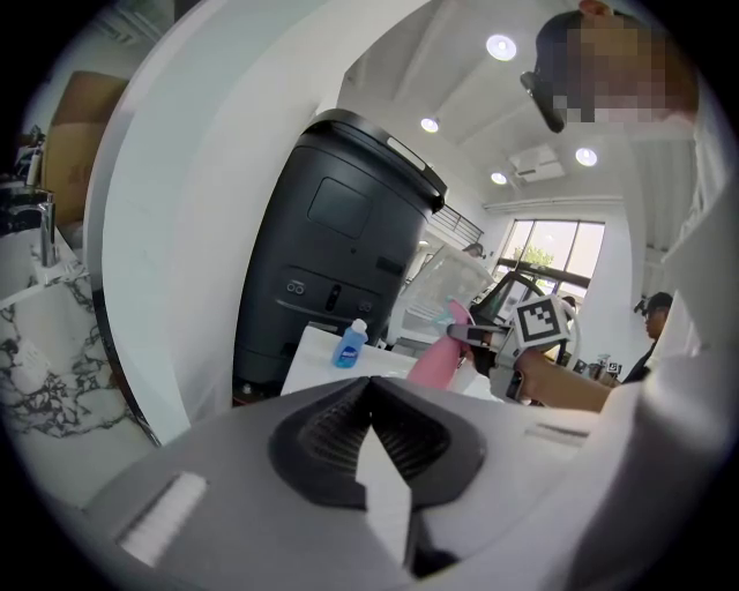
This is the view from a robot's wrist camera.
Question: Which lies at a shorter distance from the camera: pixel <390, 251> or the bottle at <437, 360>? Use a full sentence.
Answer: In the comparison between pixel <390, 251> and the bottle at <437, 360>, the closer to the camera is the bottle at <437, 360>.

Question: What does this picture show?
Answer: It shows a bright indoor space seen past a gripper, with a bottle of blue liquid on a white table, a large dark machine behind it, and people nearby.

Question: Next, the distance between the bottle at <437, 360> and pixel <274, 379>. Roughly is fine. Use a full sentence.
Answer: The actual distance between the bottle at <437, 360> and pixel <274, 379> is close to 55 cm.

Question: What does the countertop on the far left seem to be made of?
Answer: It looks like white marble with dark veins.

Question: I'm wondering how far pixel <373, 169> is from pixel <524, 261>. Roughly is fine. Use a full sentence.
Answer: The actual distance between pixel <524, 261> and pixel <373, 169> is close to 625 cm.

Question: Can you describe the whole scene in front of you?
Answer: Your black gripper jaws are in the foreground, facing a white table with a bottle of blue liquid and a pink object beside another gripper that carries a square black-and-white marker. A tall dark grey machine stands behind the table, and a marbled counter with a faucet is off to the left. People are on the right, with large windows and round ceiling lights further back.

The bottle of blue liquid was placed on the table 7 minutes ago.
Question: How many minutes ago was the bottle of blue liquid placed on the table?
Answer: It was placed there 7 minutes ago.

